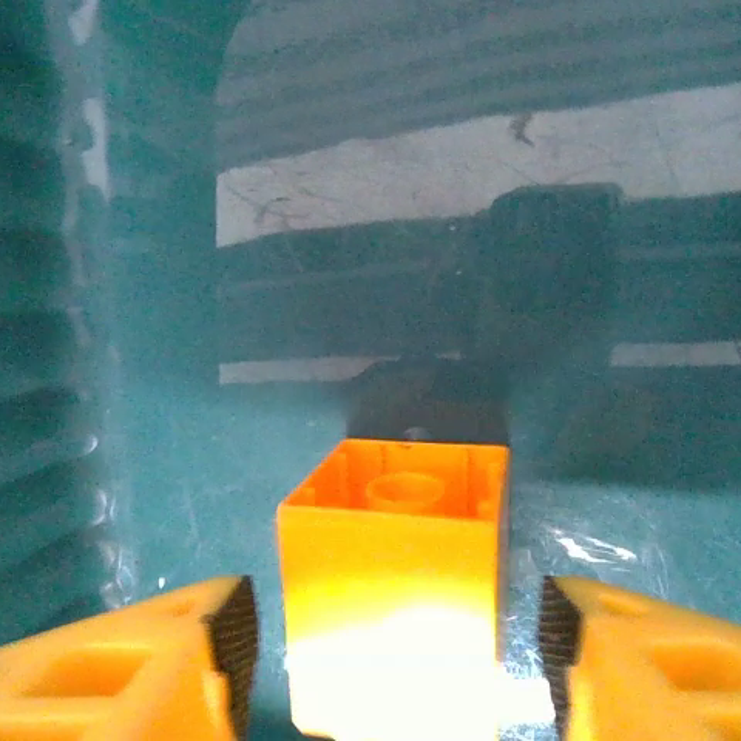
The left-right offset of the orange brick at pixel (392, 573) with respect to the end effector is 1 mm left.
